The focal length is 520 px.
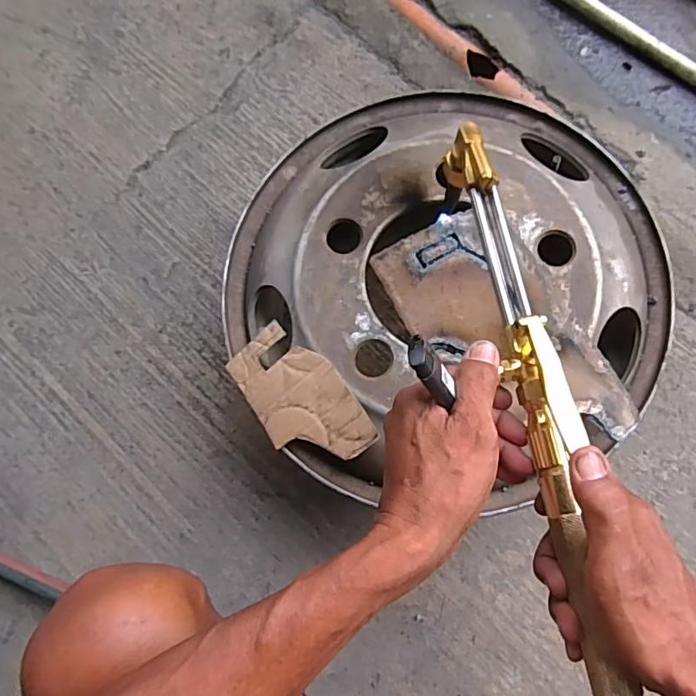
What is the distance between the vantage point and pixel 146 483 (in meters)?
0.67

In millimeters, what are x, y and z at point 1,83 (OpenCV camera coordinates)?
(-521, -391, 878)

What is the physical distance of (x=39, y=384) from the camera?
2.379ft

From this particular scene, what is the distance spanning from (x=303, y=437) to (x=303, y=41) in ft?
2.08

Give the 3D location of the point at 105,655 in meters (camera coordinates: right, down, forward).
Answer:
(-0.136, 0.177, 0.287)

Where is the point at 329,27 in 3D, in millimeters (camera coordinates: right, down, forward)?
(-21, -461, 821)

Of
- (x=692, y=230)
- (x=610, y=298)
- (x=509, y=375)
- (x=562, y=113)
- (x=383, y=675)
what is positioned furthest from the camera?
(x=562, y=113)

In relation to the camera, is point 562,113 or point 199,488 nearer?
point 199,488

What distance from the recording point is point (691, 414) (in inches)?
24.22

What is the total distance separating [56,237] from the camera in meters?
0.78

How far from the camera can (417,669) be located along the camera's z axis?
1.890 feet

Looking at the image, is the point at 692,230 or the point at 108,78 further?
the point at 108,78

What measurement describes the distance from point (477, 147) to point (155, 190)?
1.800ft

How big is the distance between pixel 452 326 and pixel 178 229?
0.47 metres

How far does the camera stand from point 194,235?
75.8 cm

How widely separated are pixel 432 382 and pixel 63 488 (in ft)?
1.96

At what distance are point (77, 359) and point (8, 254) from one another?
19.3 cm

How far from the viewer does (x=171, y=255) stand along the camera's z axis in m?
0.76

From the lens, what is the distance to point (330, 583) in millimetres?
262

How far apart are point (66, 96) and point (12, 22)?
0.534 feet

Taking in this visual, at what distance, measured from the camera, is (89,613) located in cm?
29.8

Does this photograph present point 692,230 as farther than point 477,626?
Yes

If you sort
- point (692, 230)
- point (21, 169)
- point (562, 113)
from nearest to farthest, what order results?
point (692, 230) < point (562, 113) < point (21, 169)
